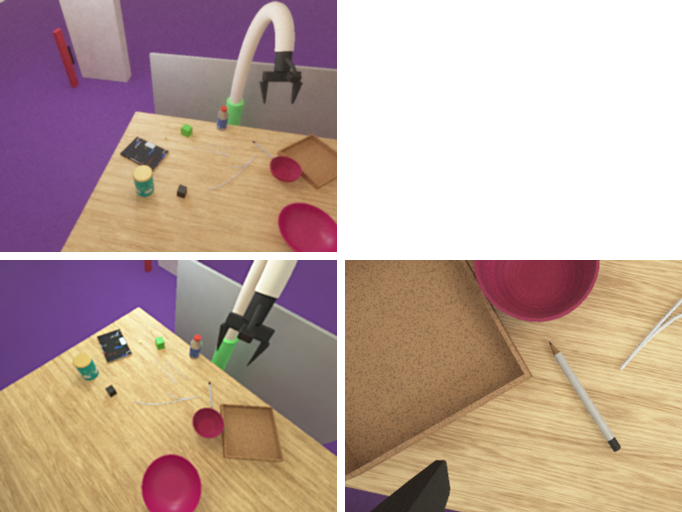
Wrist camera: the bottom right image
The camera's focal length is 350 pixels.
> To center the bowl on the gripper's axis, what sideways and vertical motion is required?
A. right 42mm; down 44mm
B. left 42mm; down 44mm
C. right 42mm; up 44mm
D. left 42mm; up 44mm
D
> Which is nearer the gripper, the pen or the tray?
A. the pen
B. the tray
A
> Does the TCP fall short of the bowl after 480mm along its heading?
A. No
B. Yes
A
